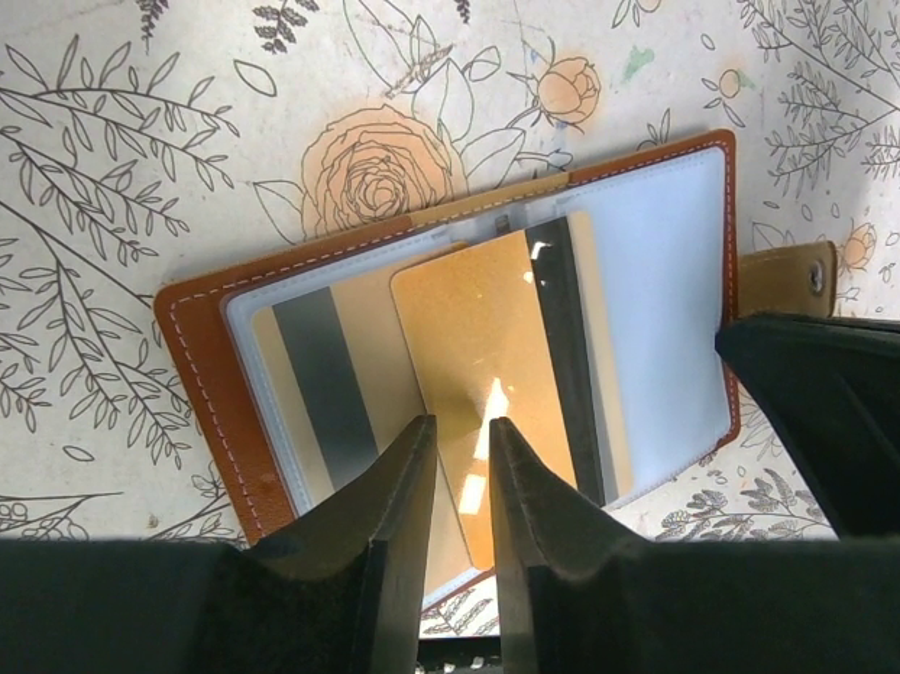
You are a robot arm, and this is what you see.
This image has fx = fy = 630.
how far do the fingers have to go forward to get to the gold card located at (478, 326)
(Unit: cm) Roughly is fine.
2 centimetres
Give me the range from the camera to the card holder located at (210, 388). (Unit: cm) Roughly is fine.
13 centimetres
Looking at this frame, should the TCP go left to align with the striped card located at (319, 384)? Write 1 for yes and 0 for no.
1
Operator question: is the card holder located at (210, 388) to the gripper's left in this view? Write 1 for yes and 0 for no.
1
